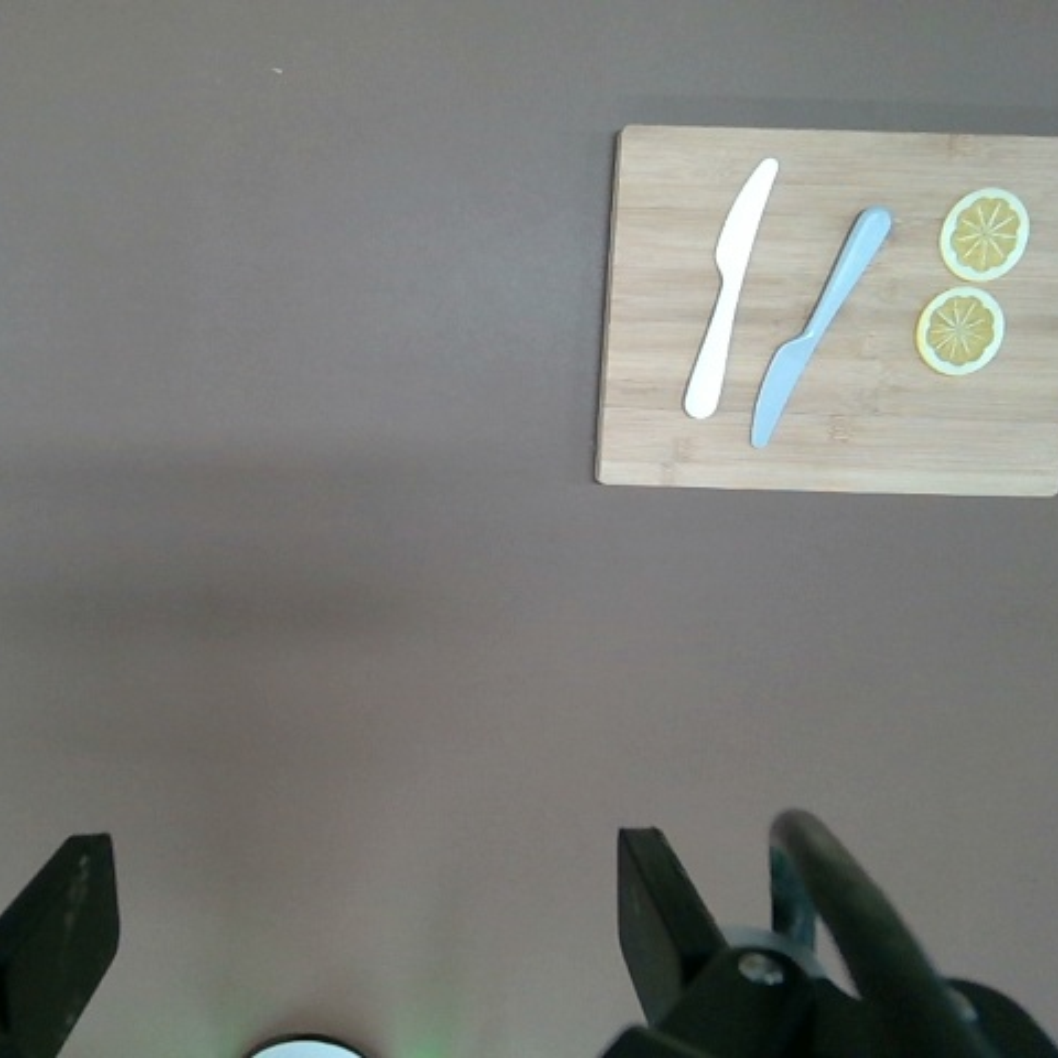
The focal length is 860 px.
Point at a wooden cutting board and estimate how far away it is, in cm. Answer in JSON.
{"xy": [873, 424], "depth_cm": 59.2}
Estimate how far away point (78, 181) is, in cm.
57.7
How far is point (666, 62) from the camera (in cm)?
55.6
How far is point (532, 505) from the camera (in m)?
0.616
